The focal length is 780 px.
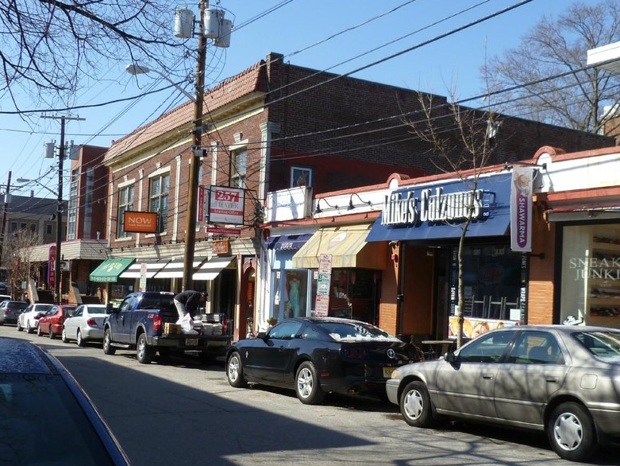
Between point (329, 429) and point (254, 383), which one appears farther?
point (254, 383)

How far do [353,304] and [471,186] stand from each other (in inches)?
224

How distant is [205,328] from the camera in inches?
791

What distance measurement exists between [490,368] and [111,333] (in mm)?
15368

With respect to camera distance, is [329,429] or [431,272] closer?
[329,429]

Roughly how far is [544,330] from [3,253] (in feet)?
215

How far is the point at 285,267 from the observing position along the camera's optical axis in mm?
24818

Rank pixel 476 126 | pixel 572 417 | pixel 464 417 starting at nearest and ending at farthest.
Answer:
pixel 572 417 → pixel 464 417 → pixel 476 126

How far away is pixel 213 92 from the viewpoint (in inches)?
1171

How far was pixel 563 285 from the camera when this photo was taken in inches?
622

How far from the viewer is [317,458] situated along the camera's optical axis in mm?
8638

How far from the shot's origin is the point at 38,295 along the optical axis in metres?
50.7

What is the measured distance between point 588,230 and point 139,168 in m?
26.6

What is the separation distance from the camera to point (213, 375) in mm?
18020

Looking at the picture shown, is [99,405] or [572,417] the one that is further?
[99,405]

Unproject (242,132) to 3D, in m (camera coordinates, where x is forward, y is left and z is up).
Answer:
(27.62, 2.37, 3.53)

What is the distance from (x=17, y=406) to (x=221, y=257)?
25454 mm

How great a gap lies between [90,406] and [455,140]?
27.1m

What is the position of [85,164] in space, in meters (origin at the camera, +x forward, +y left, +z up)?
(50.59, 14.41, 4.39)

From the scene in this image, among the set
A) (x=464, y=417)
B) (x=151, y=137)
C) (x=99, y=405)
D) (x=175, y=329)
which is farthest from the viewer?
(x=151, y=137)

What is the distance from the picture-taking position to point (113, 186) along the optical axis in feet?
139

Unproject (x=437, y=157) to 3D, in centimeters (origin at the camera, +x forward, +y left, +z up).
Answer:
(2957, -485, 289)

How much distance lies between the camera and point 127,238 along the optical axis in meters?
39.3
